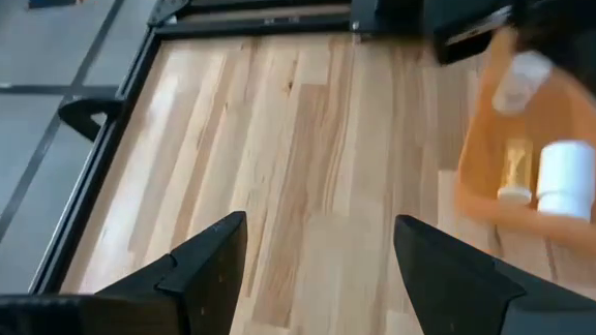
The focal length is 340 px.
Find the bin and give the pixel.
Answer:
(479, 195)

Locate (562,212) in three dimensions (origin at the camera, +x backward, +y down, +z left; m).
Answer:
(-0.274, 0.037, -0.218)

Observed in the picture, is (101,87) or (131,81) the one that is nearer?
(131,81)

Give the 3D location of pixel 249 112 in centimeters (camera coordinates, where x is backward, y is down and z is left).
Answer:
(-43.5, -7.1, 6.2)

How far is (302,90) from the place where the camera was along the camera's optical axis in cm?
43.3

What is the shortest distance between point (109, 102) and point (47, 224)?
1419 mm

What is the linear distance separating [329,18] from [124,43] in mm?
1905

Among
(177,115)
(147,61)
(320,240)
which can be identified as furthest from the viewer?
(147,61)

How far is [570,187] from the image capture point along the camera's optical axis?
0.281m

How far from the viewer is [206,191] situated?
39.6cm

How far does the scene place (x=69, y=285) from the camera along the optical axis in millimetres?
379

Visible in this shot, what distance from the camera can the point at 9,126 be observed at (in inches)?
72.74

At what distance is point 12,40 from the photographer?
7.279ft

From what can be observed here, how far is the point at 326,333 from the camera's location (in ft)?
1.000

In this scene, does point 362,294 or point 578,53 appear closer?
point 578,53

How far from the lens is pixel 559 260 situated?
0.959 feet

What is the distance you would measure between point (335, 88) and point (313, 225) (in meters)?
0.179

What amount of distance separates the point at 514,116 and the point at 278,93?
27.1 cm
